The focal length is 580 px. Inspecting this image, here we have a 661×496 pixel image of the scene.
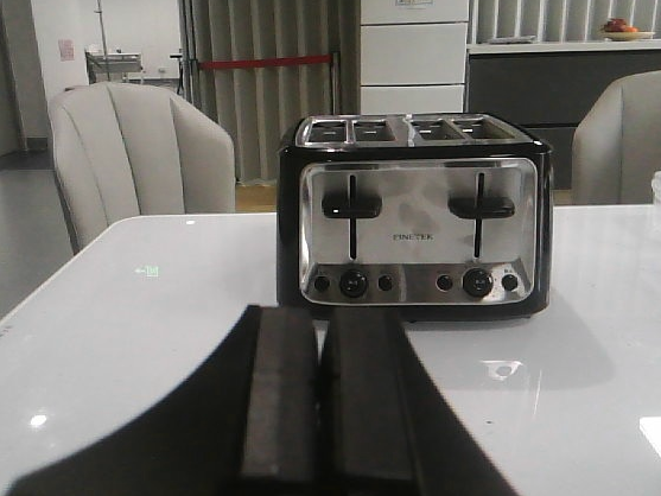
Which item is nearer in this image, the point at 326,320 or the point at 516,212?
the point at 516,212

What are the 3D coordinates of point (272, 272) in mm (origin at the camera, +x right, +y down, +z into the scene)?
(-71, 29, 709)

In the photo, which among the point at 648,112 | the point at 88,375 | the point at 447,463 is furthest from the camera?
the point at 648,112

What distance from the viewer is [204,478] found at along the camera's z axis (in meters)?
0.067

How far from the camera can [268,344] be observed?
0.102 meters

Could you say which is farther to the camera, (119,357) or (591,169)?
(591,169)

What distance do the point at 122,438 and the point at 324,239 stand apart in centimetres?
47.2

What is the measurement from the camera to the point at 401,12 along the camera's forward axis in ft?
10.511

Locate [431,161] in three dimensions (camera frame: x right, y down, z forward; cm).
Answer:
(9.0, -7.7, 51.6)

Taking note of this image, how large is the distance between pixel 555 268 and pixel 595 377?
0.238 metres

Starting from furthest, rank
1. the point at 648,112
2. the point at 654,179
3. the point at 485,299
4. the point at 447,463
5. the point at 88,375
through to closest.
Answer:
the point at 648,112 → the point at 654,179 → the point at 485,299 → the point at 88,375 → the point at 447,463

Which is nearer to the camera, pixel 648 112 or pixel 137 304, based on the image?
pixel 137 304

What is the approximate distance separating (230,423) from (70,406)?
439 mm

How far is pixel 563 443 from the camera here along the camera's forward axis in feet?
1.350

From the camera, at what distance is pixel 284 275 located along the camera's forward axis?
56.3cm

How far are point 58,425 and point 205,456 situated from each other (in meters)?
0.427

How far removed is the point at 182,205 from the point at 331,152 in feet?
4.173

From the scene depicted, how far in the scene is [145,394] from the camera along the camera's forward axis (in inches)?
18.67

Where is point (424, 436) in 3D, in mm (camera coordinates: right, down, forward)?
(13, 25, 81)

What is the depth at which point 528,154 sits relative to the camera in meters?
0.516

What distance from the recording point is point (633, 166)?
1.661 m

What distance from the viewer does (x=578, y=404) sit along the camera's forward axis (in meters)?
0.453

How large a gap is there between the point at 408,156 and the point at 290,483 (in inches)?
18.22
